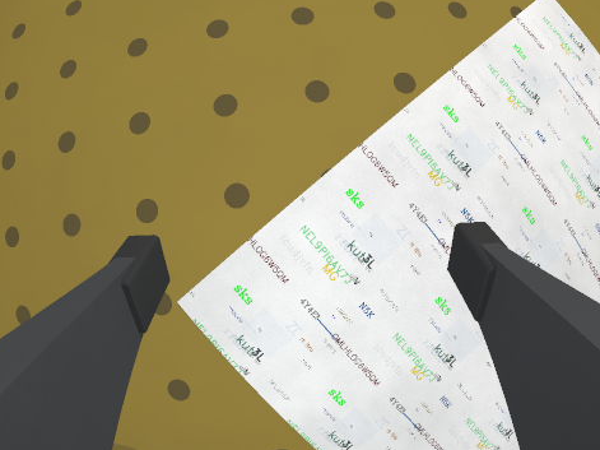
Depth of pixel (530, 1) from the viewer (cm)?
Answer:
17.8 cm
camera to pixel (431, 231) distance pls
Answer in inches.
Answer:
6.8 in
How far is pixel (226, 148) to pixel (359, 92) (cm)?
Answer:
7.0 cm
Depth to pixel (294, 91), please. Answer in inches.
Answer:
6.8 in
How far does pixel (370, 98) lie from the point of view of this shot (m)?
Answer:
0.173 m
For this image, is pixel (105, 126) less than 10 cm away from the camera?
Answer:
no
